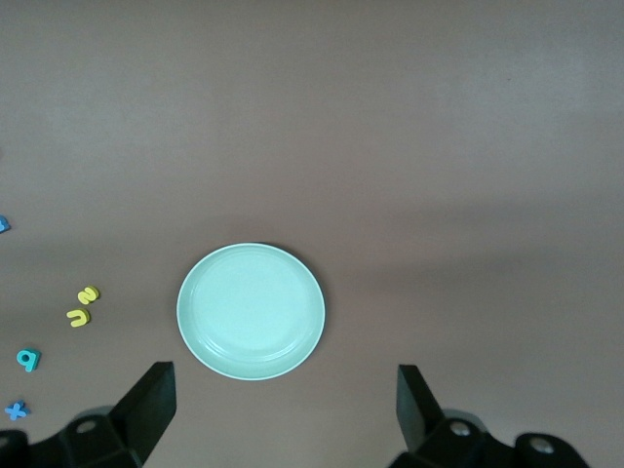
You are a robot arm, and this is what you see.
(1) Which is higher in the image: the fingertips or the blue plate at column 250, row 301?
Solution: The blue plate at column 250, row 301.
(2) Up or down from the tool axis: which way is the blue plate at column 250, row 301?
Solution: Down.
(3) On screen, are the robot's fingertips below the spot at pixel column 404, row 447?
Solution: No.
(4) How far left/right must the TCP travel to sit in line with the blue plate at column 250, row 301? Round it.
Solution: 8cm left.
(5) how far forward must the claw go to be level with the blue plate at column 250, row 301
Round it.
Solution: Roughly 36cm.
